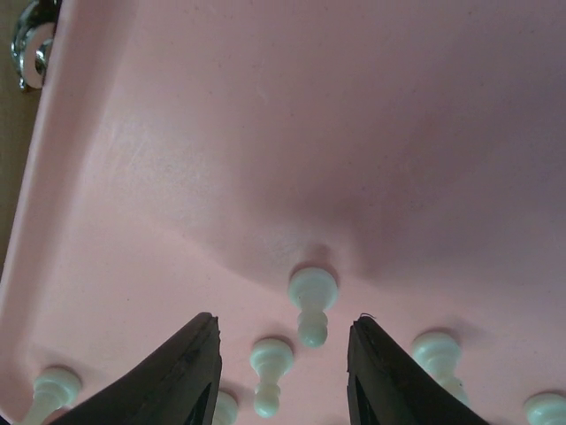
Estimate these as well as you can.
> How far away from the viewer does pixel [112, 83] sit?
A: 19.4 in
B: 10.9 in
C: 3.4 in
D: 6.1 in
C
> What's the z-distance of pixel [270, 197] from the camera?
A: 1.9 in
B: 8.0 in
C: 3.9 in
C
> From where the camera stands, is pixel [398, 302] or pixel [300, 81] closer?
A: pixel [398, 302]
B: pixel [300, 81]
B
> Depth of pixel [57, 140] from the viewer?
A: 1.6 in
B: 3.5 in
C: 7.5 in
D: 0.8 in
B
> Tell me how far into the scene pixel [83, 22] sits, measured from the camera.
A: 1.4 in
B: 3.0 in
B
